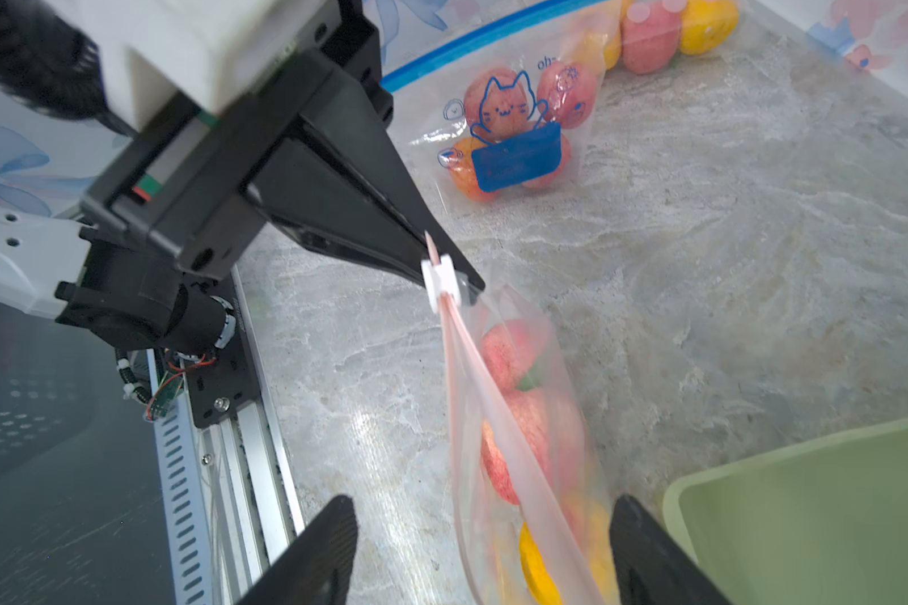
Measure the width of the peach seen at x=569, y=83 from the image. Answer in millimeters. approx. 59 mm
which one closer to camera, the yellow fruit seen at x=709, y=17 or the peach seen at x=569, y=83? the peach
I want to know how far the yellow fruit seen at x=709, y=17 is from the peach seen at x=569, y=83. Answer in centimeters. approx. 20.0 cm
